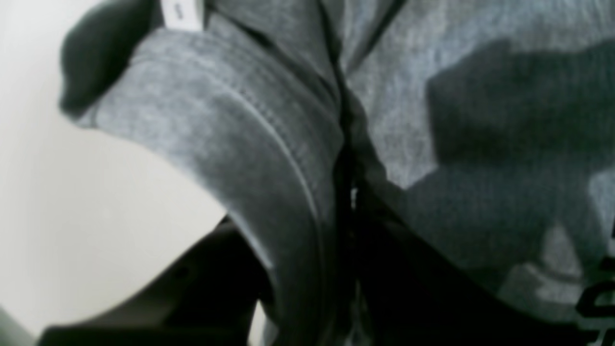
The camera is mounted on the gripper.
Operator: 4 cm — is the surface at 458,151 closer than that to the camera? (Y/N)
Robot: N
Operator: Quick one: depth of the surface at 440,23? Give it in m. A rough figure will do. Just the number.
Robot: 0.08
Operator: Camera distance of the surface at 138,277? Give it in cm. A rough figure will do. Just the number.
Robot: 20
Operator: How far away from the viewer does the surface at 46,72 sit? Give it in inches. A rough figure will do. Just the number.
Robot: 6
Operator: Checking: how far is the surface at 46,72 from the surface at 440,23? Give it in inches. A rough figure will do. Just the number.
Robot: 8
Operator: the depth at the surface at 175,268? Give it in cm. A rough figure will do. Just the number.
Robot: 6
